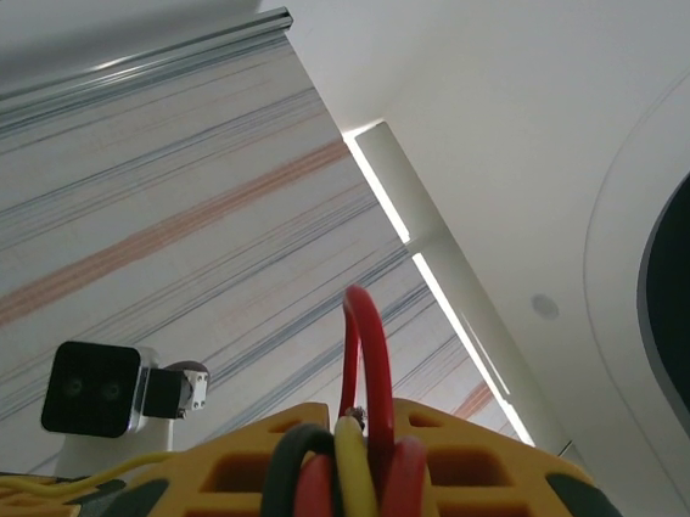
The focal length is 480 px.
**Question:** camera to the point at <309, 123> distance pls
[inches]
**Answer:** approx. 33.4 in

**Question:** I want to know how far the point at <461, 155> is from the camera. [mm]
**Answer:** approx. 2067 mm

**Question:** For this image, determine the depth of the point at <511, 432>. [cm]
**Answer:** approx. 90.0 cm

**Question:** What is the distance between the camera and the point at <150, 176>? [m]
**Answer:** approx. 0.716 m

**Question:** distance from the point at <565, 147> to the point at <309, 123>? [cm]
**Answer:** approx. 117.2 cm

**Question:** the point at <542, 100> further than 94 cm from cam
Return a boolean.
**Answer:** true

